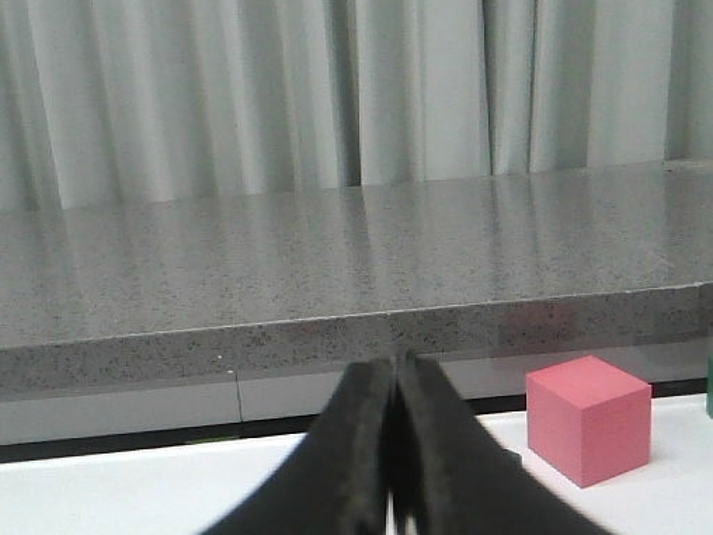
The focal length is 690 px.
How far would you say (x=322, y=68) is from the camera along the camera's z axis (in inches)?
38.39

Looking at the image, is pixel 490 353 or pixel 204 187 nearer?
pixel 490 353

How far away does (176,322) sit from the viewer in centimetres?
55.0

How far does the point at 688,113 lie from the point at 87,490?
0.921 meters

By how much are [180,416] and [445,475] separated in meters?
0.510

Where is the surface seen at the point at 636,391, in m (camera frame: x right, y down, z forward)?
(0.187, 0.082, 0.455)

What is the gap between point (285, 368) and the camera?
545 millimetres

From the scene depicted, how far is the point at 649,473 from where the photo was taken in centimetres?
46.2

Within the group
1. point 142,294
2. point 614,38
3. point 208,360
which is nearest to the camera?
point 208,360

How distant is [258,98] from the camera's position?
1.000 m

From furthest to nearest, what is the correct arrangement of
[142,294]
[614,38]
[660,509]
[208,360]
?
[614,38], [142,294], [208,360], [660,509]

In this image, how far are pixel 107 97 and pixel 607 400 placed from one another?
848mm

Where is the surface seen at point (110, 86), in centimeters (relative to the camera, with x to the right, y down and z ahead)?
(-35.6, -26.3, 101.5)

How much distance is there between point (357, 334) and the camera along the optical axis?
53.4 centimetres

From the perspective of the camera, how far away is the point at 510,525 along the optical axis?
68mm

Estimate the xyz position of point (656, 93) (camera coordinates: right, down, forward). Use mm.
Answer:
(435, -253, 977)

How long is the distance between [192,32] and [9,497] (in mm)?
700

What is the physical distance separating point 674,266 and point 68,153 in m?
0.838

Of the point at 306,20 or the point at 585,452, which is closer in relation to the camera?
the point at 585,452

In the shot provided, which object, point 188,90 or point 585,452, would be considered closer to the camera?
point 585,452

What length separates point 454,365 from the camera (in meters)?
0.547

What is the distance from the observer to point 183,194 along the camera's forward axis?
1.045 meters

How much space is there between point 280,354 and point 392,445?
17.15 inches
